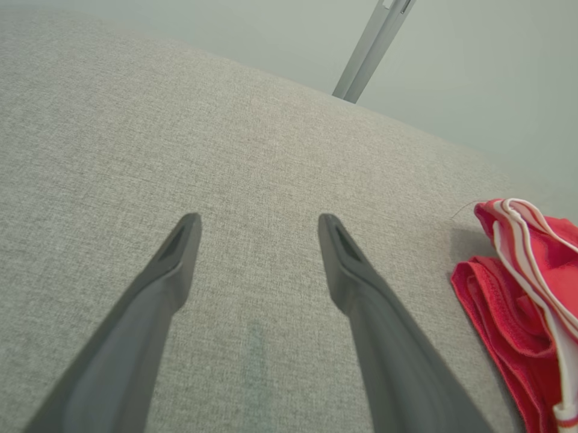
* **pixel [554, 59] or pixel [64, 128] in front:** Pixel [64, 128]
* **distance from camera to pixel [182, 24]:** 584 millimetres
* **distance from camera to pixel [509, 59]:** 687 millimetres
